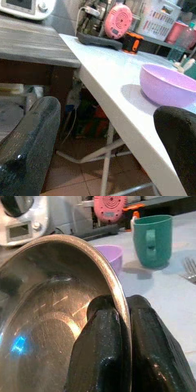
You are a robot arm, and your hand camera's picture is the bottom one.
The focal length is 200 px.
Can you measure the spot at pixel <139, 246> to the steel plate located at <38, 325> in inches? That's roughly 11.6 in.
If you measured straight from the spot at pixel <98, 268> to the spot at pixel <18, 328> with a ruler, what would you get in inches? The distance is about 4.3 in.
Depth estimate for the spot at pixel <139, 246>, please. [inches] That's 15.5 in.
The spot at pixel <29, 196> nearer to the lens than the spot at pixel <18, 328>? no
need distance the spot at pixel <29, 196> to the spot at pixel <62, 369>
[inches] The distance is about 36.6 in.
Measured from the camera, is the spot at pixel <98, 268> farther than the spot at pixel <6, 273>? no
